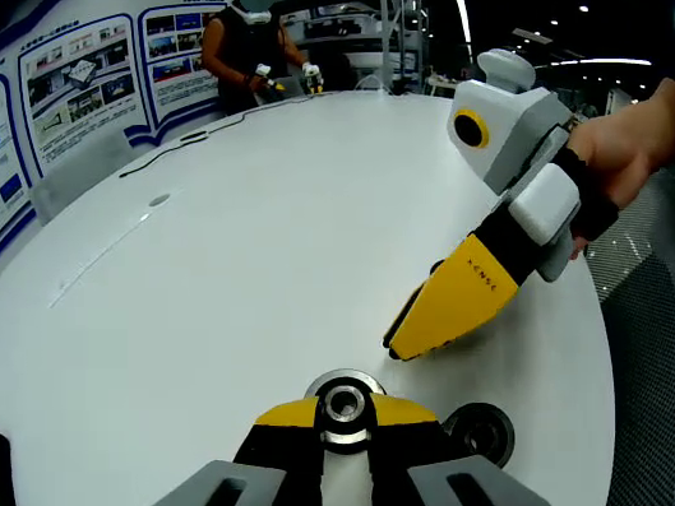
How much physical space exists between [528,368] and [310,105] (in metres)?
1.15

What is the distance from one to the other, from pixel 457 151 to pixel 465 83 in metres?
0.38

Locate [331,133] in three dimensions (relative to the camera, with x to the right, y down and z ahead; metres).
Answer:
(-0.015, -0.274, 0.575)

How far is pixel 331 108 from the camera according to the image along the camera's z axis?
880 mm

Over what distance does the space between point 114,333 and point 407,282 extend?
0.862 feet

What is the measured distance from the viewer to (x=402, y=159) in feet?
1.36

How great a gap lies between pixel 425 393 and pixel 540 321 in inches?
4.49

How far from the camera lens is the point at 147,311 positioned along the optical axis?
0.636 ft

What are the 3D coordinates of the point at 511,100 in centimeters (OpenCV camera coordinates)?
(9.4, -8.7, 10.8)

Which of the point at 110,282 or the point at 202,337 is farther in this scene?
the point at 110,282

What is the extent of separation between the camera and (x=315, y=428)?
77 mm

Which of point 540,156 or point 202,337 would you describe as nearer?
point 540,156

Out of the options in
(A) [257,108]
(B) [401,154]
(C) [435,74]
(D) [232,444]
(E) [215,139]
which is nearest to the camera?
(D) [232,444]

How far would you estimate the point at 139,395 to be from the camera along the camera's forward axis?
13.2cm

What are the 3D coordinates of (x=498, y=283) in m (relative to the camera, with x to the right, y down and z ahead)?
(0.060, 0.010, 0.088)

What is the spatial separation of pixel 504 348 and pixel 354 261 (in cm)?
13.8

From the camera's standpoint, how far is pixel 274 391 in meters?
0.14

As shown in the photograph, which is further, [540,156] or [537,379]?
[537,379]

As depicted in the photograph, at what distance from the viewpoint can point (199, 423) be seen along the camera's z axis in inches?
4.82

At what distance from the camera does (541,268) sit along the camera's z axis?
9.6 centimetres

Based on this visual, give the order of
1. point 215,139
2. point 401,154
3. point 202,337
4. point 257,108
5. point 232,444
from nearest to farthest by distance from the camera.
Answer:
point 232,444 → point 202,337 → point 401,154 → point 215,139 → point 257,108

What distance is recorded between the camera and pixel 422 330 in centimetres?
10.1

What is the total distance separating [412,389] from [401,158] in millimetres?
371
